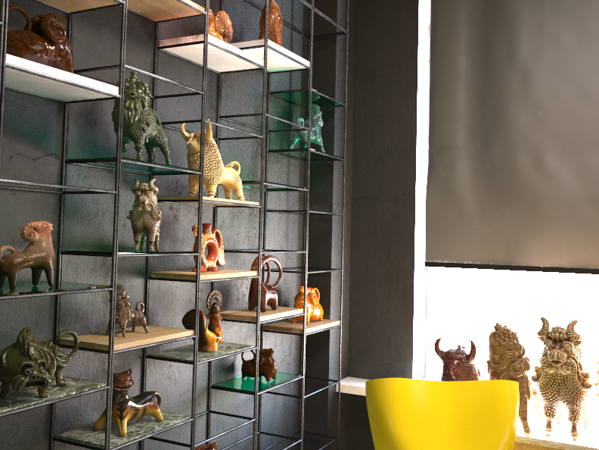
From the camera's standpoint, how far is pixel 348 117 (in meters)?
4.37

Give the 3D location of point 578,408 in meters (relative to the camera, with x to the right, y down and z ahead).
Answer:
(1.34, 0.88, 3.26)

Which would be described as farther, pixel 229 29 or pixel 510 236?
pixel 510 236

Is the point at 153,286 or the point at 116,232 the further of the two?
the point at 153,286

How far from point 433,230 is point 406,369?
0.88 metres

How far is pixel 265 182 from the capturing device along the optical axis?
3.25 metres

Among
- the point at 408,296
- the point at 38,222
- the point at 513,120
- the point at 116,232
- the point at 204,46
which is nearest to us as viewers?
the point at 38,222

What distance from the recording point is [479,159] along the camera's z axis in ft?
13.4

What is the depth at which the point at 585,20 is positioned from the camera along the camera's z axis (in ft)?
12.5

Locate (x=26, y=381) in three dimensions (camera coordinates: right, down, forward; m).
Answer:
(-0.80, 0.46, 1.97)

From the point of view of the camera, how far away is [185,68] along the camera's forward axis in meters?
3.10

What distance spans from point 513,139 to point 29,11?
2.76m

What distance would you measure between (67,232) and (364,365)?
2.44 m

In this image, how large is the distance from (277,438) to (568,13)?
117 inches

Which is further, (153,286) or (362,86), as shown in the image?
(362,86)

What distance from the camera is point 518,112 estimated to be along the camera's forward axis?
3937 millimetres

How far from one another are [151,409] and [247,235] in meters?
1.23

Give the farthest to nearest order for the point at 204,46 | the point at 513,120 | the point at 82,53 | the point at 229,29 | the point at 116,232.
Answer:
the point at 513,120, the point at 229,29, the point at 204,46, the point at 82,53, the point at 116,232

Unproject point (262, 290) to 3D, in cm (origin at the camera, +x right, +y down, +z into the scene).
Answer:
(-19, 33, 341)

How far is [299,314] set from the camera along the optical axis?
3.59 meters

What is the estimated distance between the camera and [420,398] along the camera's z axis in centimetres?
282

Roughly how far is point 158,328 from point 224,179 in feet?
2.40

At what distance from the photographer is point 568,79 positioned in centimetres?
383
